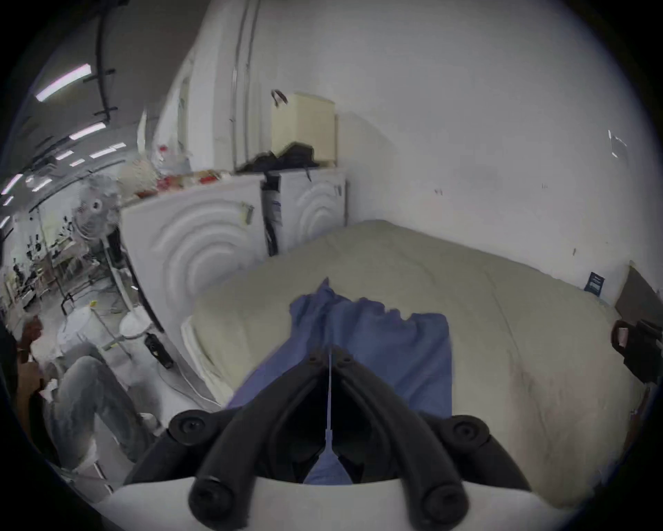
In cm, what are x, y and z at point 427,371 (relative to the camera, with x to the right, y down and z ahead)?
(18.3, 20.1, 31.3)

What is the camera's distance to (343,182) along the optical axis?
119.1 cm

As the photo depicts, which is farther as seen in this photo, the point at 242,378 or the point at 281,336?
the point at 281,336

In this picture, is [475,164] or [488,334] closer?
[488,334]

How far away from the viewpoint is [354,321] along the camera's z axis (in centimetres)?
43.8

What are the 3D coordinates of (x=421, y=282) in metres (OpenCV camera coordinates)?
(0.293, 0.054, 0.595)

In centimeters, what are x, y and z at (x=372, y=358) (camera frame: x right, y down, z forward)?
(7.8, 18.0, 35.2)

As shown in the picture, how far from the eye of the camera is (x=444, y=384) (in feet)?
0.95

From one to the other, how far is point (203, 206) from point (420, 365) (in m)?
0.76

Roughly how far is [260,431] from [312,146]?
1265 mm

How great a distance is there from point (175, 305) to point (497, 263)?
1399mm

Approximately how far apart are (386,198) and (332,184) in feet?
1.24

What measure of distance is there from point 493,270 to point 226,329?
1016 mm

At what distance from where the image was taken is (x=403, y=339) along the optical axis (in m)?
0.38

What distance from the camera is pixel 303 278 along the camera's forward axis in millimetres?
621

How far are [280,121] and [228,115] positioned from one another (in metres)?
0.66

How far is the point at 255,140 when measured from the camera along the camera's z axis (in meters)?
1.39

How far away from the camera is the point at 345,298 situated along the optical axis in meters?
0.52

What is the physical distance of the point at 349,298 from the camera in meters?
0.53

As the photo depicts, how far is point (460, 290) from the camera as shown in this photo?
21.79 inches

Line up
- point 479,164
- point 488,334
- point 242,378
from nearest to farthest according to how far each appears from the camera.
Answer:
point 242,378
point 488,334
point 479,164

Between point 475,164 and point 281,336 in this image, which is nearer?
point 281,336

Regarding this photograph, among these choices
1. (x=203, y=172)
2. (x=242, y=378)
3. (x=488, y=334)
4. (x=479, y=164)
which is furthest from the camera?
(x=479, y=164)
